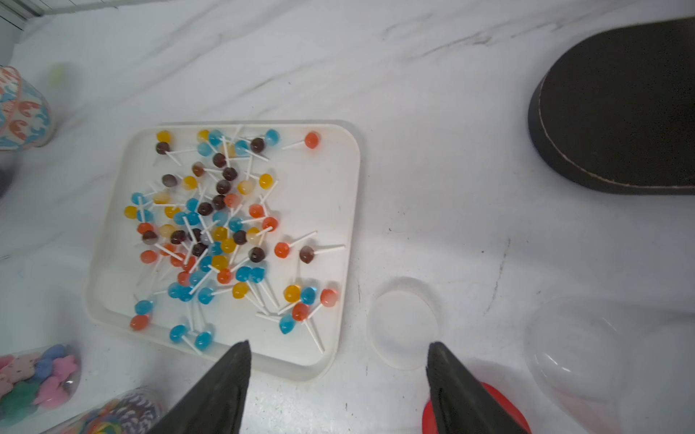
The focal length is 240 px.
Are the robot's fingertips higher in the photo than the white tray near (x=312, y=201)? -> no
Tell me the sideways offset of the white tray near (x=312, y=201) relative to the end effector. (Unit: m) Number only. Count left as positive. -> +0.027
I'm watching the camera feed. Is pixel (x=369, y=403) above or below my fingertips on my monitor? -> below
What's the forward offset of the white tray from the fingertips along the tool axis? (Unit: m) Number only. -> 0.160
